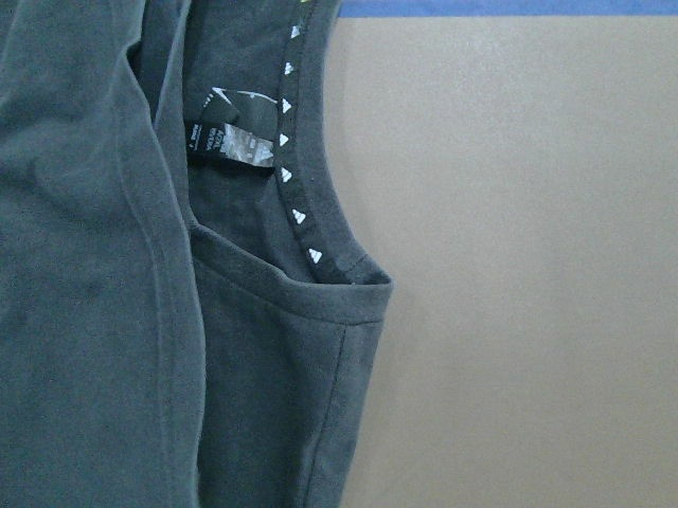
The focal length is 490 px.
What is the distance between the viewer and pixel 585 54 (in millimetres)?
236

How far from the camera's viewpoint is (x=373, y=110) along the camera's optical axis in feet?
0.764

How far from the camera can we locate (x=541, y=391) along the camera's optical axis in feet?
0.665

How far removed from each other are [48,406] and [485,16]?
0.266 metres

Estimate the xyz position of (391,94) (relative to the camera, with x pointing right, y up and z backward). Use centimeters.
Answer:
(2.4, 7.6, -23.4)

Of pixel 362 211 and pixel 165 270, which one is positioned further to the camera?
pixel 362 211

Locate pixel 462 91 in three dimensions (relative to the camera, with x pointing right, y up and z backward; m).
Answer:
(0.058, 0.077, -0.234)

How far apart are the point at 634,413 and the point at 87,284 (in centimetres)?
23.1

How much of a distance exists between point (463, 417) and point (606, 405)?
5.9 cm

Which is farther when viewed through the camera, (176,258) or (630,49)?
(630,49)

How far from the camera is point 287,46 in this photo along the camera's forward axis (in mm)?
240

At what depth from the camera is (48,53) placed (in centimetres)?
23.5

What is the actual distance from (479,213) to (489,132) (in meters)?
0.040

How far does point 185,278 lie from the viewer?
0.187 m

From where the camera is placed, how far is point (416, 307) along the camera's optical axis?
212mm

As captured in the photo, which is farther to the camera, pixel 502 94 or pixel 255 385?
pixel 502 94

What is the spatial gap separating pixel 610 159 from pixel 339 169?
0.124 m

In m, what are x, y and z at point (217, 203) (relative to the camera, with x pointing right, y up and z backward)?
(-0.056, 0.022, -0.224)

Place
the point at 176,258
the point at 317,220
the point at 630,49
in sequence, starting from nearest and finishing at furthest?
the point at 176,258 → the point at 317,220 → the point at 630,49

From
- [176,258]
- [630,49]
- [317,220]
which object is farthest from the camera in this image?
[630,49]

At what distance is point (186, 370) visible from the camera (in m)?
0.182

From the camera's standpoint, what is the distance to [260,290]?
0.211 meters

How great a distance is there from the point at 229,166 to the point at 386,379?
0.389 ft
